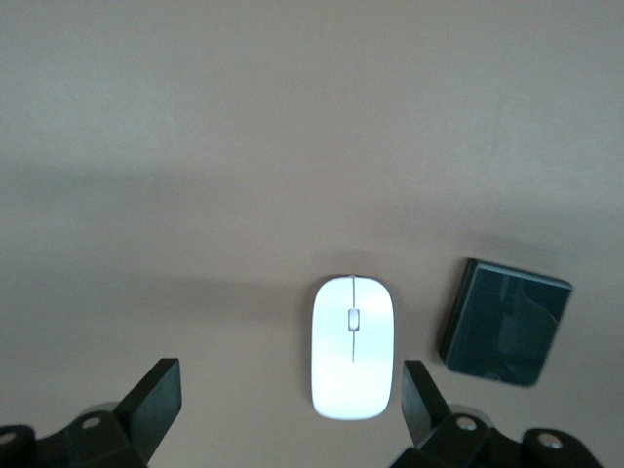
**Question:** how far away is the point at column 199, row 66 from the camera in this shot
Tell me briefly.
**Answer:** Maybe 250 millimeters.

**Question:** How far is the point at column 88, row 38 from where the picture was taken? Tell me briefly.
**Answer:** 247 millimeters.

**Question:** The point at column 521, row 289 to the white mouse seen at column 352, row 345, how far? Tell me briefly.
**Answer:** Just about 123 millimeters.

